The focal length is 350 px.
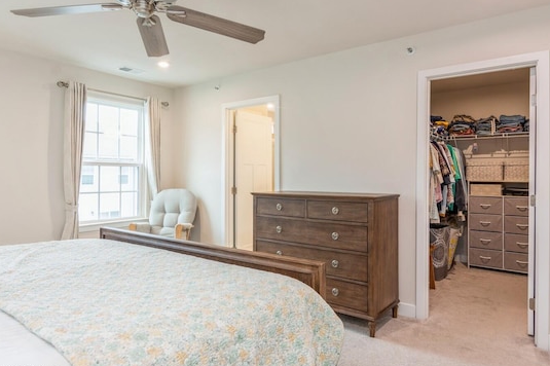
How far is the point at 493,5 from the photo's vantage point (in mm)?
2436

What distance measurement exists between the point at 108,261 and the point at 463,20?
3.00 metres

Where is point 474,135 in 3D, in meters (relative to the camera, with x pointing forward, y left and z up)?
(4.59, -2.64, 0.63)

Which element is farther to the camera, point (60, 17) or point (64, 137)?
point (64, 137)

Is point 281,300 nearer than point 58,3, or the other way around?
point 281,300

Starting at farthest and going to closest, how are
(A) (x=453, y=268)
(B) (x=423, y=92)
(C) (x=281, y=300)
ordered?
(A) (x=453, y=268)
(B) (x=423, y=92)
(C) (x=281, y=300)

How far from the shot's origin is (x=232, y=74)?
4303 mm

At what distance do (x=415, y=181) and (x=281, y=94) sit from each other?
5.70 ft

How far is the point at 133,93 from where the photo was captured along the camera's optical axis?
452cm

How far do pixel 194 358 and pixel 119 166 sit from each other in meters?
3.89

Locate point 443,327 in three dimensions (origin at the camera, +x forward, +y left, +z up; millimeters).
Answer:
(2853, -1361, -1162)

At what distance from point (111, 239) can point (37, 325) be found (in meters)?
1.75

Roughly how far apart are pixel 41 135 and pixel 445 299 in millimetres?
4411

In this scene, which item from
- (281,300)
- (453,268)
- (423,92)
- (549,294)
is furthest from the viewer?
(453,268)

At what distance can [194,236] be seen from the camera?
4.83 m

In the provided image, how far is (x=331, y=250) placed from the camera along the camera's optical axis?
9.51ft

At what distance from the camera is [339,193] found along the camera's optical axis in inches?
124

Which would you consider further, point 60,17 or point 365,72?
point 365,72

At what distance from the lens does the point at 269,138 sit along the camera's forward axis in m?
5.24

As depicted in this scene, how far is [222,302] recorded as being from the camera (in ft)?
4.30

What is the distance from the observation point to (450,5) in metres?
2.44

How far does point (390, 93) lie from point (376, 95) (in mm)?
126

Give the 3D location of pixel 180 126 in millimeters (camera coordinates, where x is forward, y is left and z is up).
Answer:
(4985, 1323, 790)
